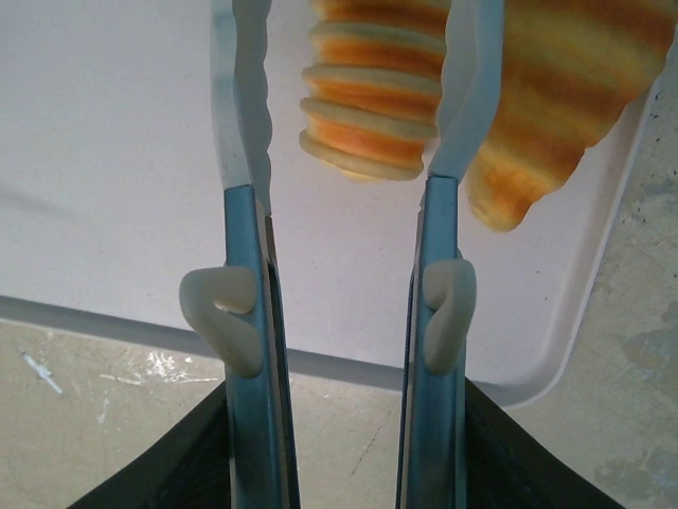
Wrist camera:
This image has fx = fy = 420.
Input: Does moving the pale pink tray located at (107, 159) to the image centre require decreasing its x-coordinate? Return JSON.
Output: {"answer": "no"}
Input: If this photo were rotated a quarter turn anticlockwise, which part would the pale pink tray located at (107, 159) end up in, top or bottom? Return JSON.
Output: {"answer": "bottom"}
